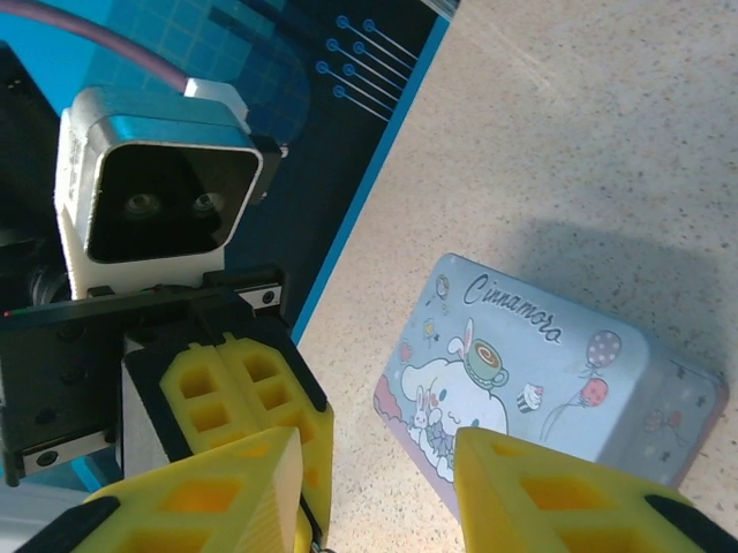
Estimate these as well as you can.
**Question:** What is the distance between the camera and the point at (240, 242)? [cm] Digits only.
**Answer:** 72.7

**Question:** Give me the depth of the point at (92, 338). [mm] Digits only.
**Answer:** 132

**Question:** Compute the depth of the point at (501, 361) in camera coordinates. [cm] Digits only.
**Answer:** 24.7

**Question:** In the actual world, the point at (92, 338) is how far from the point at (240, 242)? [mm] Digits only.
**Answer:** 613

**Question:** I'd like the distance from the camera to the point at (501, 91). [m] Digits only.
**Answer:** 0.482

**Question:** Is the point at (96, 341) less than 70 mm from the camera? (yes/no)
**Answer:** no

